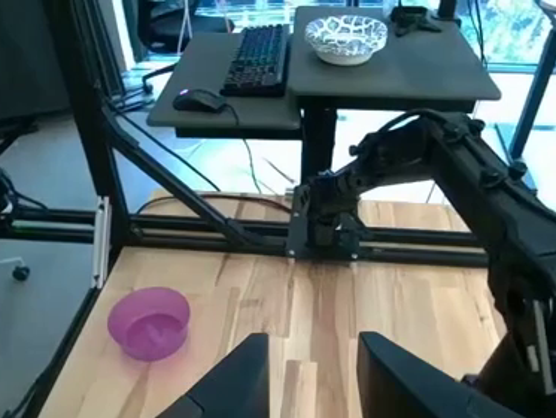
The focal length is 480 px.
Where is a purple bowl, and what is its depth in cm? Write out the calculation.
Position in the image: (149, 315)
Edge pixels: (108, 323), (187, 323)
Apparent size = 187 - 108 = 79 px
True size ~ 11.6 cm
Depth = focal length * true size / apparent size = 480 * 11.6 / 79 = 70.5 cm
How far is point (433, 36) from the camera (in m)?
1.332
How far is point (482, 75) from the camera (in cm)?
112.7
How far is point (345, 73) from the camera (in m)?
1.137
